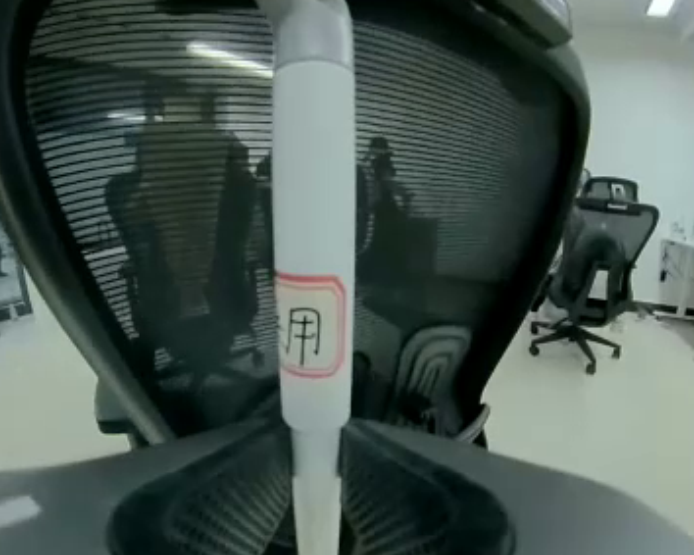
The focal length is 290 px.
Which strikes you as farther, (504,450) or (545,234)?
(504,450)

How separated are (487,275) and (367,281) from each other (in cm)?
15.3

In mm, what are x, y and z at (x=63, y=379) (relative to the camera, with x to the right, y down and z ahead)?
(-1611, 595, 1210)

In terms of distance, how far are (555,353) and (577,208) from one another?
939mm

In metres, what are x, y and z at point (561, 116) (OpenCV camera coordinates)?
(0.216, -0.157, 0.242)

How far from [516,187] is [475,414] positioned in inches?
11.93

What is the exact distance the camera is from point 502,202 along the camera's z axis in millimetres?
260

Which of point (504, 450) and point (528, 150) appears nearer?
point (528, 150)

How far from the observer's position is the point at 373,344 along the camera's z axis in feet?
0.830

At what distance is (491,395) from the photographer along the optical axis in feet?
4.397

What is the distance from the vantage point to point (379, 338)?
0.253m

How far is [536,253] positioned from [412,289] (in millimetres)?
191

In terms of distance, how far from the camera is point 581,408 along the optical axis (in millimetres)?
1174

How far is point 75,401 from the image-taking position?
1076 mm

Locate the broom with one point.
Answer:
[308,173]

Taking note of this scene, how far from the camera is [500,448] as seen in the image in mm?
1009

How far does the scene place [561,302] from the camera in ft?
4.999
